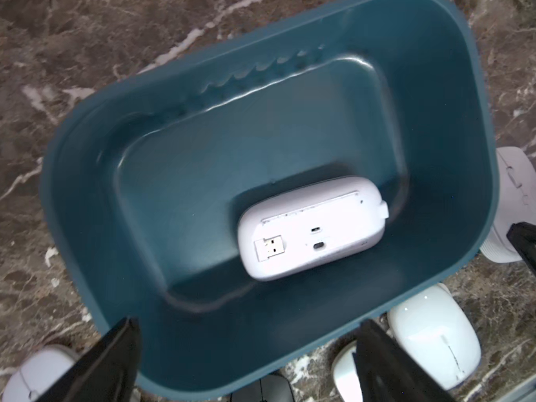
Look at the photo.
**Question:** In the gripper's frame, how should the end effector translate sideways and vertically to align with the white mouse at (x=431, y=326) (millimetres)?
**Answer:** 156 millimetres to the right and 112 millimetres down

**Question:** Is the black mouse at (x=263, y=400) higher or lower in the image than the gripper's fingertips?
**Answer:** lower

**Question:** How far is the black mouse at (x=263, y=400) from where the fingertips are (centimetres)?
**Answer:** ~15.7 centimetres

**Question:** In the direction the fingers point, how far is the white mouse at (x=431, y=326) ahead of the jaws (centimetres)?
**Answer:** ~8.3 centimetres

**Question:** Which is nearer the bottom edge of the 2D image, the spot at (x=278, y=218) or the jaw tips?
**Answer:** the jaw tips

